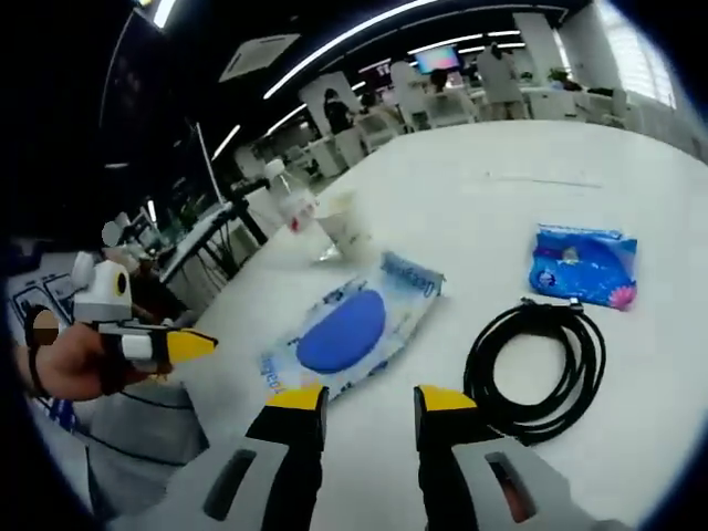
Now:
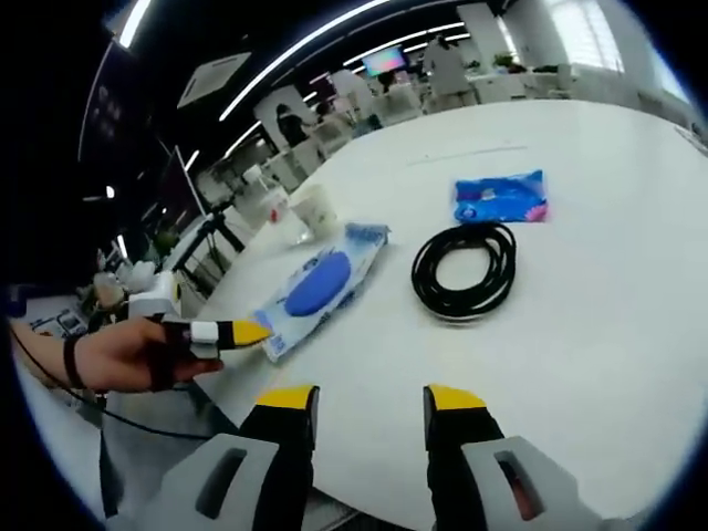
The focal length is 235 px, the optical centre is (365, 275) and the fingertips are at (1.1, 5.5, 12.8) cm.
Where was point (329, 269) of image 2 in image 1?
[358, 314]
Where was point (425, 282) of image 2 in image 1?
[478, 382]
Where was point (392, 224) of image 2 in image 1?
[447, 269]
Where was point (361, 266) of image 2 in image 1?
[401, 322]
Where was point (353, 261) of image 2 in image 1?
[390, 309]
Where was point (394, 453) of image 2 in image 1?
out of view
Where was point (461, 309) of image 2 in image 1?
[524, 431]
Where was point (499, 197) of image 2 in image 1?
[583, 263]
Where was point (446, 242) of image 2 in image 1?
[515, 324]
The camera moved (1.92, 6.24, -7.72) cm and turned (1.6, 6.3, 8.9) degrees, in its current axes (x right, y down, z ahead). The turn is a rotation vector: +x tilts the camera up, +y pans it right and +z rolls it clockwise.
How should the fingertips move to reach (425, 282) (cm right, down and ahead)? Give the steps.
Match in image 1: (478, 382)
Lens distortion: too large to triangulate
Depth by eye ≈ 22.8 cm
Right of the camera ≈ 6.0 cm
Down from the camera ≈ 0.7 cm
Offset = (right, down, depth) - fingertips = (6.0, 0.7, 22.8) - (1.1, 5.5, 12.8) = (4.9, -4.8, 10.0) cm
Between the fingers? no
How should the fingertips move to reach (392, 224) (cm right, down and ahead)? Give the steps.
Match in image 1: (447, 269)
Lens distortion: small
Without the rotation = (447, 269) rotated by (-1.6, -6.3, -8.9) degrees = (418, 265)
Parallax in y = 265 - 224 = 41 px
Pixels from centre = 265 - 275 = -10 px
Depth = (focal length × move down - pixels from centre × move ahead) / parallax = (235 × 6.24 - (-10) × (-7.72)) / 41 = (1466.4 - 77.2) / 41 = 1389.2 / 41 = 33.9 cm
Right of the camera ≈ 4.0 cm
Down from the camera ≈ -7.7 cm
Offset = (right, down, depth) - fingertips = (4.0, -7.7, 33.9) - (1.1, 5.5, 12.8) = (2.9, -13.2, 21.1) cm
Between the fingers? no
